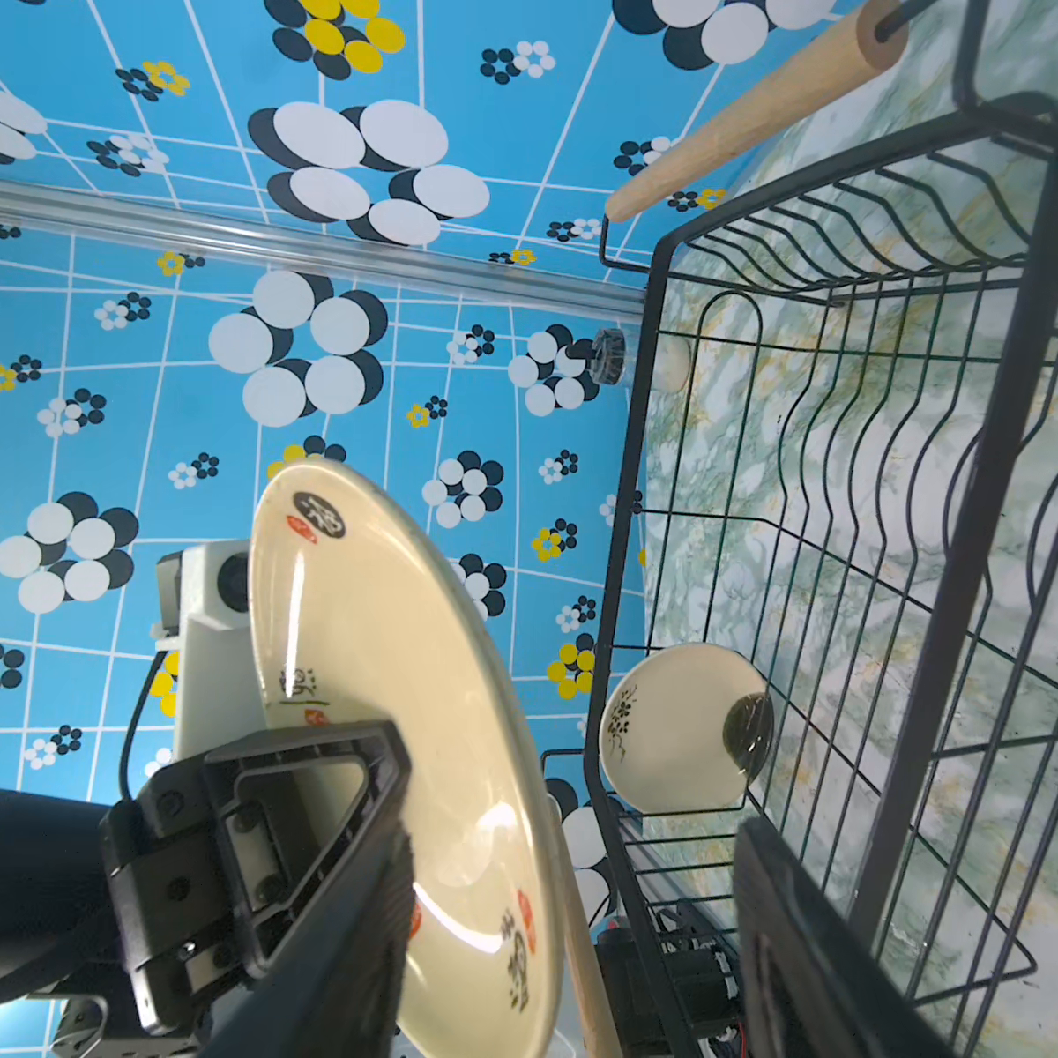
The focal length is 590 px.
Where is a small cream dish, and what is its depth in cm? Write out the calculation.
Location: (674, 728)
Edge pixels: (600, 735), (774, 721)
Span in pixels = √((774 - 600)² + (735 - 721)²) = 175 px
Physical span ≈ 14.5 cm
Depth = focal length × physical span / span in pixels = 590 × 14.5 / 175 = 48.9 cm
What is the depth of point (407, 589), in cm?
14.9
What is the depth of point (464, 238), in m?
0.81
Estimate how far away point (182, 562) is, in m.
0.23
